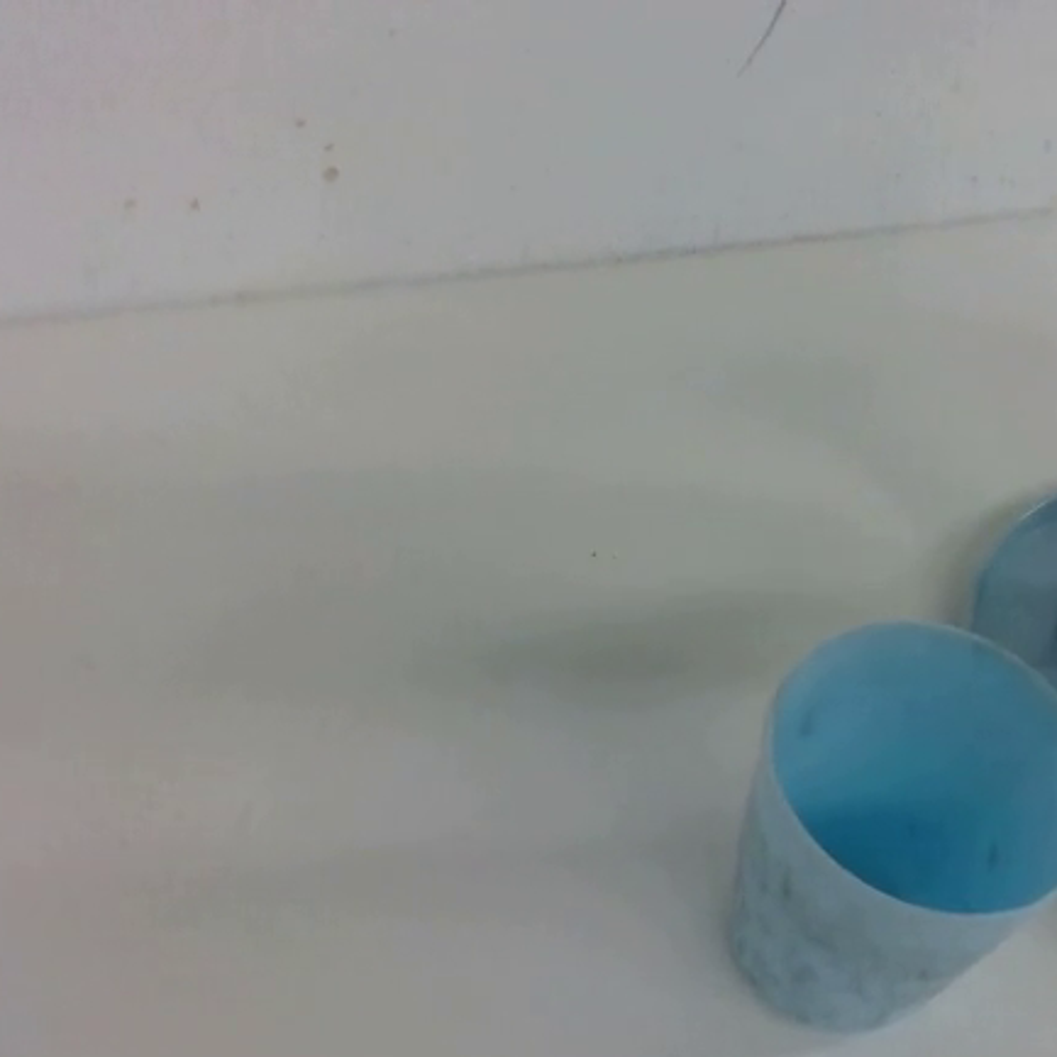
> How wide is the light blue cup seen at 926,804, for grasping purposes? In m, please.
Something like 0.075 m.
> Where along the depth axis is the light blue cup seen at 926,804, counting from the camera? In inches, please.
15.1 in, roughly.
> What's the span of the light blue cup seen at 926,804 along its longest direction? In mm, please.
About 109 mm, I think.
